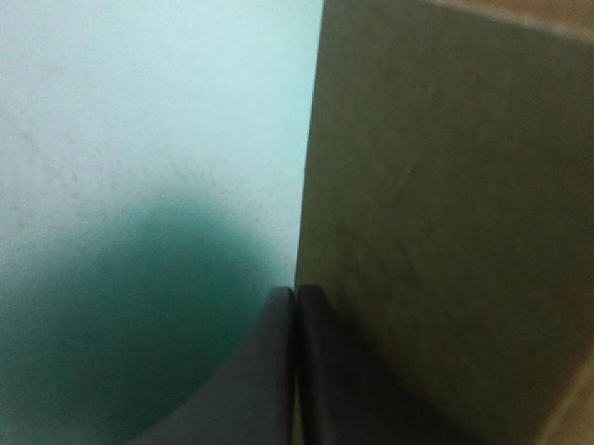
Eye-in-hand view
> Verify: pixel (305,366) has smaller depth from the camera than pixel (167,427).
No.
> Between pixel (149,142) and pixel (118,419), what's closest to the camera?
Pixel (118,419).
> What is the distance between the camera and pixel (143,242)?
34.6cm.
